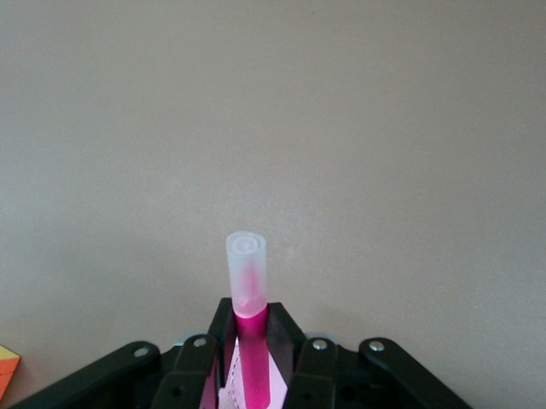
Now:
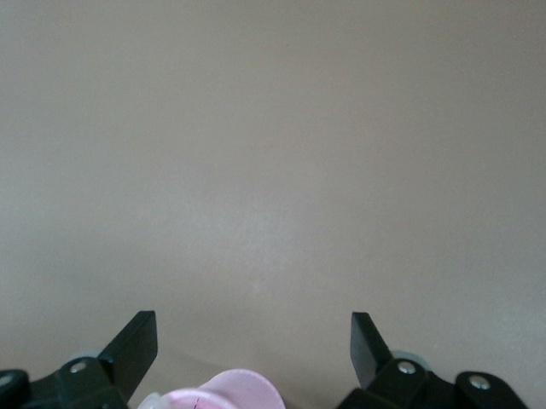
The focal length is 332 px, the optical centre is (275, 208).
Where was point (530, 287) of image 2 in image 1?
out of view
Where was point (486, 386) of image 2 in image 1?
on the gripper
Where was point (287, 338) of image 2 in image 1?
[323, 302]
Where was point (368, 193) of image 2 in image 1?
[402, 157]
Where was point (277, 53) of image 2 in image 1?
[302, 20]
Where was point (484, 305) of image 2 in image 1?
[525, 265]
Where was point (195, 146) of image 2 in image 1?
[222, 116]
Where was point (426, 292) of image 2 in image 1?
[465, 254]
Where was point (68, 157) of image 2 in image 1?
[95, 132]
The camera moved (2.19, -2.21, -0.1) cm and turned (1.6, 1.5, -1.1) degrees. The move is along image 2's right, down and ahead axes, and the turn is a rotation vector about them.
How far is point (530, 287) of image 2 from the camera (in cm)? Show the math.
Same point in image 1: out of view, so can't triangulate
Depth by eye: about 26.2 cm
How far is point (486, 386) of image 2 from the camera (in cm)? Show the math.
Same point in image 1: it moves with the camera, so can't triangulate
Depth by eye: about 9.5 cm
